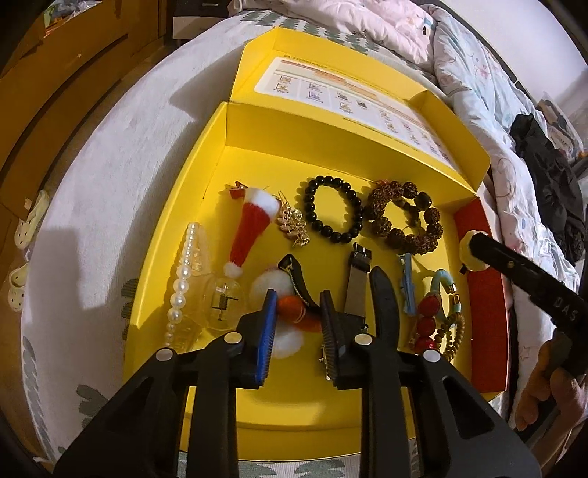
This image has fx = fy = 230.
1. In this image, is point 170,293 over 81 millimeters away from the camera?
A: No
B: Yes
B
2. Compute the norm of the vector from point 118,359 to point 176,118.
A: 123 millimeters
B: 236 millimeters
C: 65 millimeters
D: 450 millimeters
B
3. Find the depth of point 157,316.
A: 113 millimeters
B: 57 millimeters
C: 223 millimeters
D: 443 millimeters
A
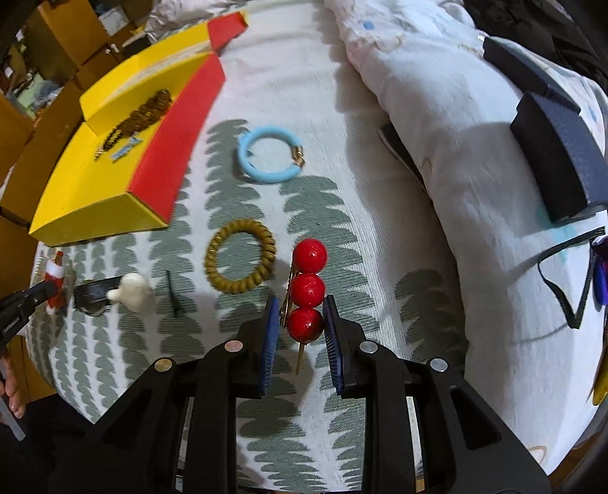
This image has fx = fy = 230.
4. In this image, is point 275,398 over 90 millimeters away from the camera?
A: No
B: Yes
B
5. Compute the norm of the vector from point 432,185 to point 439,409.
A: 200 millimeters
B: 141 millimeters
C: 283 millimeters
B
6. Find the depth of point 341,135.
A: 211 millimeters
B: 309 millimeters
A
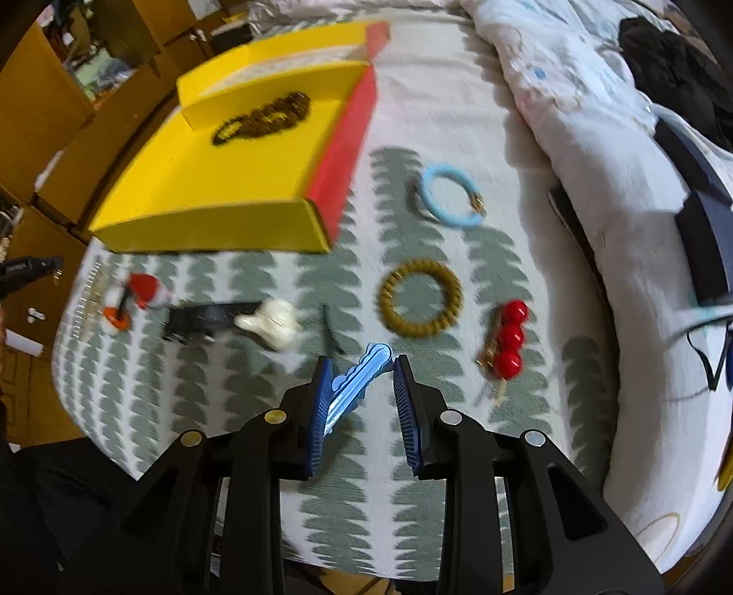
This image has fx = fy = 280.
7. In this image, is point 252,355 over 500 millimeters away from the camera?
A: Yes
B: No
B
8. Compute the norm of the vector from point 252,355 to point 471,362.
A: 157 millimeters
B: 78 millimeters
A
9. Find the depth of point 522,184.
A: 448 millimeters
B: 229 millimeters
B
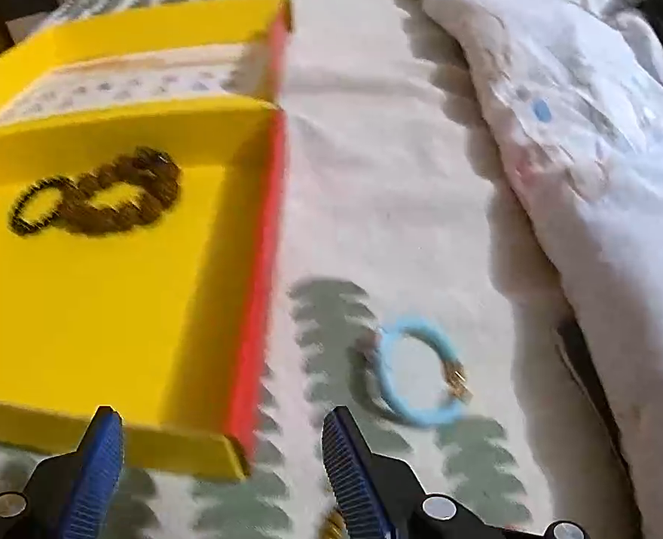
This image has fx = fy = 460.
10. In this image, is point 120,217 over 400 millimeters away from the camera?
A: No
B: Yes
A
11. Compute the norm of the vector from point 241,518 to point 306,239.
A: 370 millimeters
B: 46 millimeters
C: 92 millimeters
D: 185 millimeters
D
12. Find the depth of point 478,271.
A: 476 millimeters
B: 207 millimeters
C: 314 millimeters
C
